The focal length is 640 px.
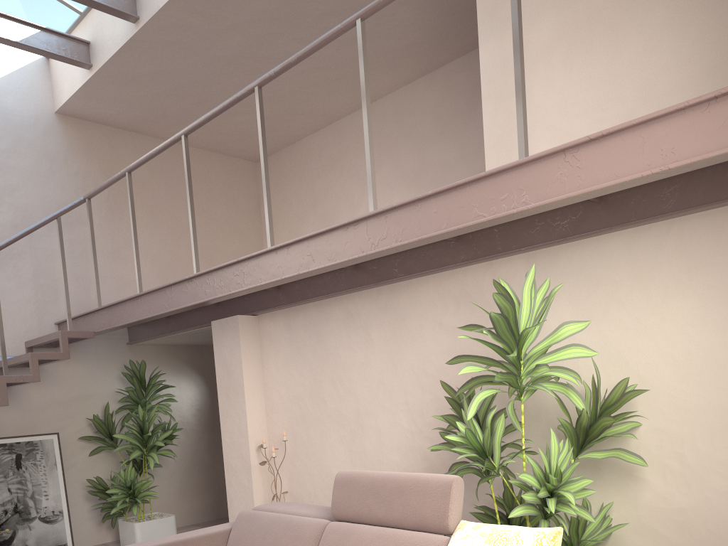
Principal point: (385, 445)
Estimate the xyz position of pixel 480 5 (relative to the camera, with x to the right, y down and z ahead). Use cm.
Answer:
(53, -246, 360)

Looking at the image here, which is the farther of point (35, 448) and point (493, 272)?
point (35, 448)

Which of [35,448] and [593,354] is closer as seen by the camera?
[593,354]

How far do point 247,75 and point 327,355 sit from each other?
3.03m

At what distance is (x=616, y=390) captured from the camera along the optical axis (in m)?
2.96

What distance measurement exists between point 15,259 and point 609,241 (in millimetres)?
5428

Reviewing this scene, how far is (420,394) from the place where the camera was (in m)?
4.08

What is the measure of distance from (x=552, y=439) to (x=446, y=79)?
448 cm

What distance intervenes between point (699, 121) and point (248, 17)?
4.10 metres

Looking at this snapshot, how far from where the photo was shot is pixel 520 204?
2660 mm

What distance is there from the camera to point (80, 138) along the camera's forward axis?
6423mm

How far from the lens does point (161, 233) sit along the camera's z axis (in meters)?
7.04

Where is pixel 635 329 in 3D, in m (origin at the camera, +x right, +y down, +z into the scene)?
(1.20, -0.55, 3.09)

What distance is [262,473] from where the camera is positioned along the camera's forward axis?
5.23 metres

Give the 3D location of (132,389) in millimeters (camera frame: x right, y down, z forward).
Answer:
(-2613, -570, 6650)

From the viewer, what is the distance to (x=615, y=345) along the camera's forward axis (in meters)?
3.17

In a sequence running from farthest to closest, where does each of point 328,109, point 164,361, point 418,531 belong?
point 164,361 > point 328,109 > point 418,531

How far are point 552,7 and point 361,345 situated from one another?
7.09ft

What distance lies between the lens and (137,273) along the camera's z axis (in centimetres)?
503

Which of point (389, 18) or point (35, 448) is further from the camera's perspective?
point (35, 448)

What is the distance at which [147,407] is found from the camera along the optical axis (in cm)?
662

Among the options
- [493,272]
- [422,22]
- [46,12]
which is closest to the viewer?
[493,272]

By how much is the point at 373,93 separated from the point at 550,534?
17.8 ft
